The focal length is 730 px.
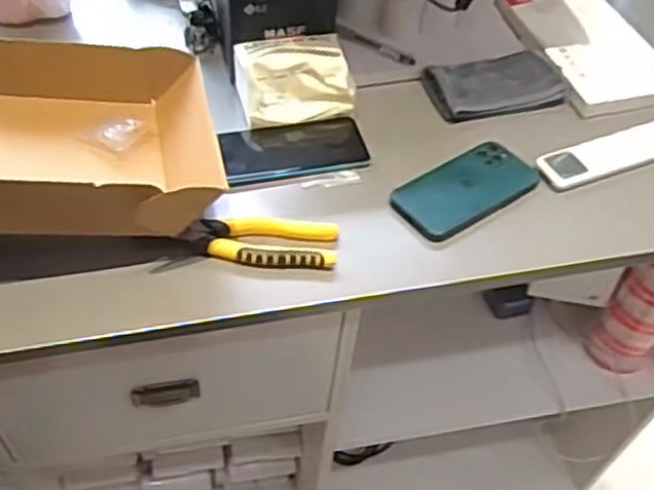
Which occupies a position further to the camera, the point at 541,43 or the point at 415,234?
the point at 541,43

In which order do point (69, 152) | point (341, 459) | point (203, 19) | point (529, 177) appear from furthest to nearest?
point (341, 459) > point (203, 19) > point (529, 177) > point (69, 152)

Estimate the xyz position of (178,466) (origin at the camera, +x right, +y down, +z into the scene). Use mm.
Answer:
(-237, 351, 1110)

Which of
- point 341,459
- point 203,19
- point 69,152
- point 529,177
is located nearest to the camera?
point 69,152

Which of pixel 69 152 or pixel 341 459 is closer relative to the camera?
pixel 69 152

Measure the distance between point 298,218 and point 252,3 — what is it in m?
0.244

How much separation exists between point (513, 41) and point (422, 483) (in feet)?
2.488

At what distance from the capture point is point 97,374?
76.5cm

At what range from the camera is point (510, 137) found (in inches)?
32.16

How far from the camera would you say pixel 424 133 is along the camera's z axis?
813mm

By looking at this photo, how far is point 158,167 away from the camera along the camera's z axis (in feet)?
2.391

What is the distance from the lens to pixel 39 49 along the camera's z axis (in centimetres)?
71.8

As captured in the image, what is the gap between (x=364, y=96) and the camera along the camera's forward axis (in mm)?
852

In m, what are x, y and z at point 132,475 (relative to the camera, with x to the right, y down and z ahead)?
(-0.314, 0.370, 1.118)

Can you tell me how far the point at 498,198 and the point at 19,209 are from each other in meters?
0.462

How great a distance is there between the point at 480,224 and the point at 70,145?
415 mm

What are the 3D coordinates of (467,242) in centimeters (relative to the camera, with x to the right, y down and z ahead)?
(13.2, -0.1, 73.8)

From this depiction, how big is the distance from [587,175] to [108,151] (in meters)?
0.484

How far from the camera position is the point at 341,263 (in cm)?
71.1

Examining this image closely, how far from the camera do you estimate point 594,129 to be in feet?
2.721

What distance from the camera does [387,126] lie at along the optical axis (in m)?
0.819

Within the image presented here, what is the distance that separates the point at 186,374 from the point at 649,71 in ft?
2.058
